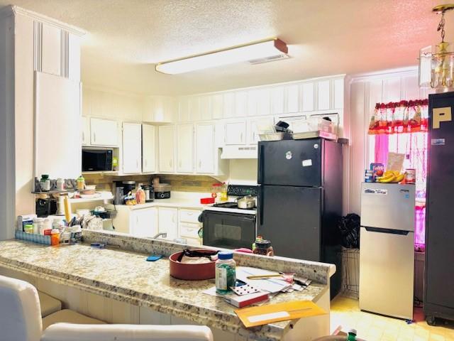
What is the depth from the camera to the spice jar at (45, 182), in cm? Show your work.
Edge pixels: (45, 174), (45, 191)
Actual size across the view ~ 12.0 cm
Size in pixels = 191 - 174 = 17 px
Focal length ~ 350 px
Distance = focal length * actual size / size in pixels = 350 * 12.0 / 17 = 247.1 cm
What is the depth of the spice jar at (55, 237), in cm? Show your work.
Edge pixels: (55, 228), (55, 246)
Actual size across the view ~ 11.2 cm
Size in pixels = 246 - 228 = 18 px
Distance = focal length * actual size / size in pixels = 350 * 11.2 / 18 = 217.8 cm
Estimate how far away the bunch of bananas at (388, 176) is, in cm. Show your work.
Edge pixels: (377, 177), (404, 177)
Actual size across the view ~ 26.6 cm
Size in pixels = 404 - 377 = 27 px
Distance = focal length * actual size / size in pixels = 350 * 26.6 / 27 = 344.8 cm
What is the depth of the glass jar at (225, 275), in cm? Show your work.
Edge pixels: (225, 251), (225, 293)
Actual size across the view ~ 17.9 cm
Size in pixels = 293 - 251 = 42 px
Distance = focal length * actual size / size in pixels = 350 * 17.9 / 42 = 149.2 cm
